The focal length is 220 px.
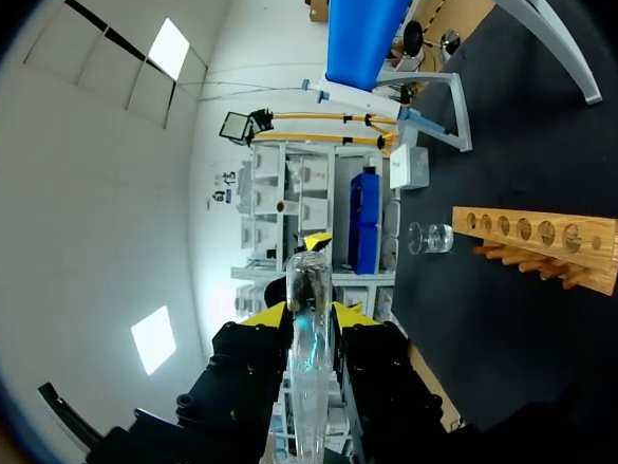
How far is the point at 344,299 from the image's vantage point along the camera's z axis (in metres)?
1.967

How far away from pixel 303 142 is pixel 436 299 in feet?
5.288

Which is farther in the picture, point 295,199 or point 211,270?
point 211,270

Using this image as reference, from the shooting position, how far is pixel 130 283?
1.507 m

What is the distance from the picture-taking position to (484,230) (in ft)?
0.638

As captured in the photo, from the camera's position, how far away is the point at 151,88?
1399mm

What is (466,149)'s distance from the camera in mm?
306

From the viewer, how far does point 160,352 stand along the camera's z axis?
5.656 feet

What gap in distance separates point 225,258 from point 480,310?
255.7 cm

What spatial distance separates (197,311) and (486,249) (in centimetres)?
312.9

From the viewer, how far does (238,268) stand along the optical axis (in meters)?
1.922

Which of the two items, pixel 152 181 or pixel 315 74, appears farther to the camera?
pixel 315 74

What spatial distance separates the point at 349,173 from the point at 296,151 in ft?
2.066

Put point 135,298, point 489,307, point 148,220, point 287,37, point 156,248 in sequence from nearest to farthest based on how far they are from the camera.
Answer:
point 489,307 < point 135,298 < point 148,220 < point 156,248 < point 287,37

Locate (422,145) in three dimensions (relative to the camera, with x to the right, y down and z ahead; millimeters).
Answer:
(302, -229, 508)

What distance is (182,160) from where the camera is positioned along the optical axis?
2.217m

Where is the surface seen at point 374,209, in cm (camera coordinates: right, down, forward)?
(53.2, -17.9, 175.5)

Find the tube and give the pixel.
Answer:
(309,369)
